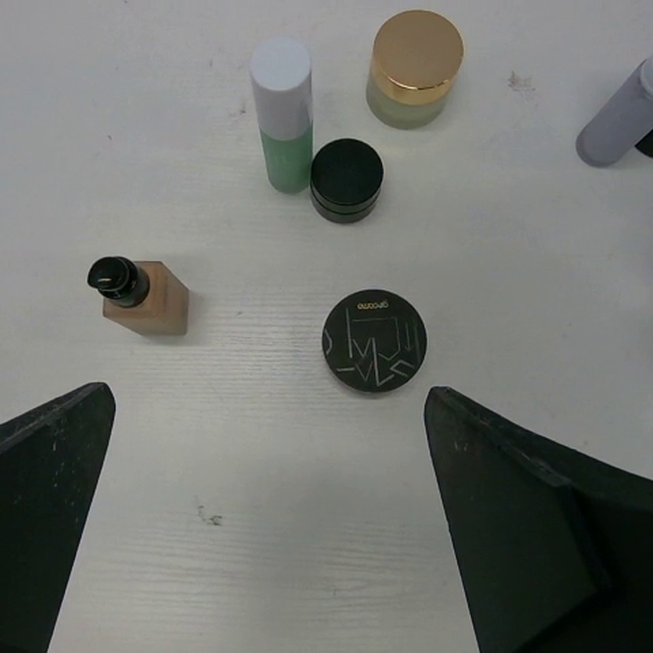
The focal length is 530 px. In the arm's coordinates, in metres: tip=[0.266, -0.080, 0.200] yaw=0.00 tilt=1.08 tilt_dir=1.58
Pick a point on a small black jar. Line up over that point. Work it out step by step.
Small black jar: at (347, 181)
Where the gripper would land: (285, 422)
Error right in the picture ≈ 0.038 m
Error up in the picture ≈ 0.143 m
Picture right, in the arm's axes = (cos(yaw), sin(yaw)) = (cos(0.00), sin(0.00)) = (1.000, 0.000)
Picture up, in the arm's axes = (-sin(yaw), cos(yaw)) = (0.000, 1.000)
Move = error right * picture right + error up * picture up = 0.038 * (1.000, 0.000) + 0.143 * (0.000, 1.000) = (0.038, 0.143) m
New position = tip + move = (0.266, -0.080) + (0.038, 0.143) = (0.304, 0.063) m
Length of the move = sqrt(0.038^2 + 0.143^2) = 0.148 m
Lined up to begin with (within 0.02 m)? 0.148 >= 0.02, so no
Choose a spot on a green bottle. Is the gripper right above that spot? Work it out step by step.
Green bottle: at (283, 129)
Where the gripper would land: (285, 422)
Error right in the picture ≈ 0.000 m
Error up in the picture ≈ 0.148 m
Picture right, in the arm's axes = (cos(yaw), sin(yaw)) = (cos(0.00), sin(0.00)) = (1.000, 0.000)
Picture up, in the arm's axes = (-sin(yaw), cos(yaw)) = (0.000, 1.000)
Move = error right * picture right + error up * picture up = 0.000 * (1.000, 0.000) + 0.148 * (0.000, 1.000) = (0.000, 0.148) m
New position = tip + move = (0.266, -0.080) + (0.000, 0.148) = (0.266, 0.068) m
Length of the move = sqrt(0.000^2 + 0.148^2) = 0.148 m
Lined up (within 0.02 m)? 0.148 >= 0.02, so no
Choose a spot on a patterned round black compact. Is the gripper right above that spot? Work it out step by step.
Patterned round black compact: at (374, 342)
Where the gripper would land: (285, 422)
Error right in the picture ≈ 0.052 m
Error up in the picture ≈ 0.045 m
Picture right, in the arm's axes = (cos(yaw), sin(yaw)) = (cos(0.00), sin(0.00)) = (1.000, 0.000)
Picture up, in the arm's axes = (-sin(yaw), cos(yaw)) = (0.000, 1.000)
Move = error right * picture right + error up * picture up = 0.052 * (1.000, 0.000) + 0.045 * (0.000, 1.000) = (0.052, 0.045) m
New position = tip + move = (0.266, -0.080) + (0.052, 0.045) = (0.318, -0.035) m
Length of the move = sqrt(0.052^2 + 0.045^2) = 0.069 m
Lined up (within 0.02 m)? 0.069 >= 0.02, so no
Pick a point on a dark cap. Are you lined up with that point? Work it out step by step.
Dark cap: at (114, 278)
Where the gripper would land: (285, 422)
Error right in the picture ≈ -0.080 m
Error up in the picture ≈ 0.064 m
Picture right, in the arm's axes = (cos(yaw), sin(yaw)) = (cos(0.00), sin(0.00)) = (1.000, 0.000)
Picture up, in the arm's axes = (-sin(yaw), cos(yaw)) = (0.000, 1.000)
Move = error right * picture right + error up * picture up = -0.080 * (1.000, 0.000) + 0.064 * (0.000, 1.000) = (-0.080, 0.064) m
New position = tip + move = (0.266, -0.080) + (-0.080, 0.064) = (0.186, -0.016) m
Length of the move = sqrt((-0.080)^2 + 0.064^2) = 0.102 m
Lined up (within 0.02 m)? 0.102 >= 0.02, so no
